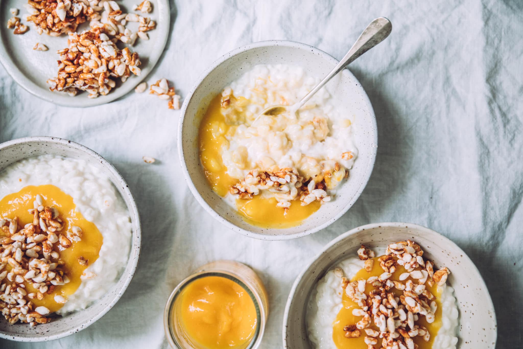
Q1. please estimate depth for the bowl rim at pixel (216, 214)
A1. 41.8 cm

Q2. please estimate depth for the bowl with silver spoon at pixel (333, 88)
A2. 43.9 cm

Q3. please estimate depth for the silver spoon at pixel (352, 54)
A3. 40.9 cm

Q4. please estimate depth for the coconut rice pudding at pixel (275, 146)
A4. 41.9 cm

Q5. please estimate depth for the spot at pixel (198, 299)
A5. 44.2 cm

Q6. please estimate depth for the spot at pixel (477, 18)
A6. 46.7 cm

